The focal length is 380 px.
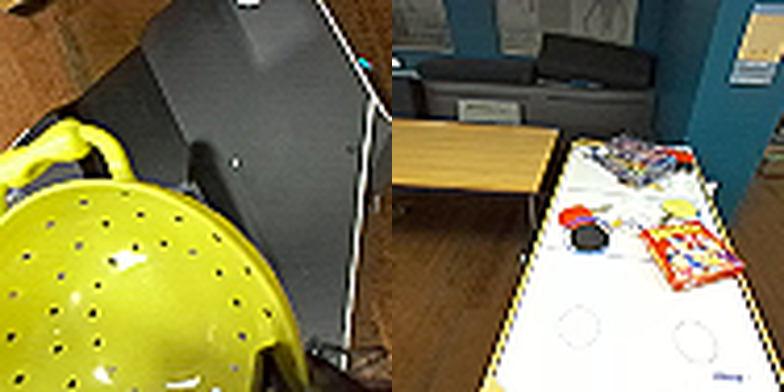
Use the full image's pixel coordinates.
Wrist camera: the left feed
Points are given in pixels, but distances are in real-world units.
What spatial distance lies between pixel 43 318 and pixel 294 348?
101mm

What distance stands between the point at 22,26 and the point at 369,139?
0.93 metres

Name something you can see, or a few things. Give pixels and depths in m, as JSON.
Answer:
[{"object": "yellow colander", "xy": [118, 294], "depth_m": 0.165}]

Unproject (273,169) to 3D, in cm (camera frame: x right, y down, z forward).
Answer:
(9.6, -3.4, 46.0)

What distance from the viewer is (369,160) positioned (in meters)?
0.41

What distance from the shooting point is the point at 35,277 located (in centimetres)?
15.4

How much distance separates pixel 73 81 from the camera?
95.2 centimetres

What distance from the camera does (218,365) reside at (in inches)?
6.06

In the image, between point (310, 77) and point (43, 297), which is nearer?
point (43, 297)

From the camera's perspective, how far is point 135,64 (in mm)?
594

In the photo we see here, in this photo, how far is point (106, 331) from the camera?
166 mm

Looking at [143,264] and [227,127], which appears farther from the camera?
[227,127]

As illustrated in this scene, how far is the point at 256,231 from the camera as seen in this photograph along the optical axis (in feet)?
1.55

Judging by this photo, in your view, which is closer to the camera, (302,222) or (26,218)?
(26,218)

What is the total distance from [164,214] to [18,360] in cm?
7.9

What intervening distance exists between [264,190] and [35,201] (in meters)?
0.36

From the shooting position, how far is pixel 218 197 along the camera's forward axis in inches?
18.60

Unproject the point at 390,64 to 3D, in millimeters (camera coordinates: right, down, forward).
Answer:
(342, -232, 636)
